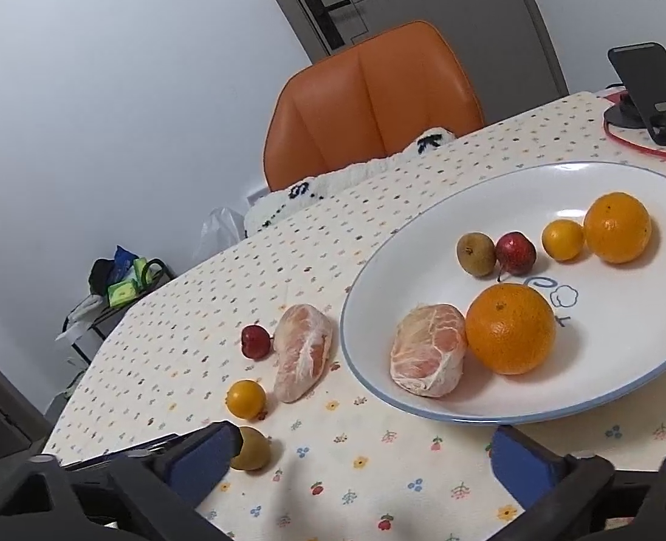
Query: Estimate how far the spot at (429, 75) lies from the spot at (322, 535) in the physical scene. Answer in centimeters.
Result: 72 cm.
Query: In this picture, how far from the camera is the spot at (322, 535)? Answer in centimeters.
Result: 18 cm.
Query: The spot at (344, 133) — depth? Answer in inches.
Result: 35 in.
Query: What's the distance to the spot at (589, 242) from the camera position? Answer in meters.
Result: 0.22 m.
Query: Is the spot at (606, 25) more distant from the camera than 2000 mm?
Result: No.
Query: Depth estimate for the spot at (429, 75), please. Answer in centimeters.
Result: 71 cm.
